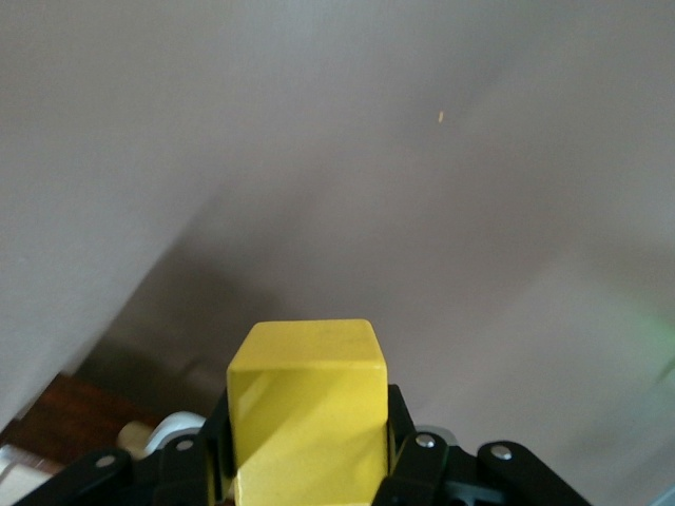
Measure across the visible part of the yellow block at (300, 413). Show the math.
Real span ≈ 5.0 cm
Edges: (230, 416), (387, 411)
Apparent span = √((387 - 230)² + (416 - 411)²) = 157 px
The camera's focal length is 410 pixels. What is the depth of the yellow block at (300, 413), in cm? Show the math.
Depth = focal length × real span / apparent span = 410 × 5.0 / 157 = 13.1 cm
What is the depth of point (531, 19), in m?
0.357
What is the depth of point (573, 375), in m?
0.525
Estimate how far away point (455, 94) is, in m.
0.371
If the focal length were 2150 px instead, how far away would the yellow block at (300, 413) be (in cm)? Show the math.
Depth = focal length × real span / apparent span = 2150 × 5.0 / 157 = 68.5 cm
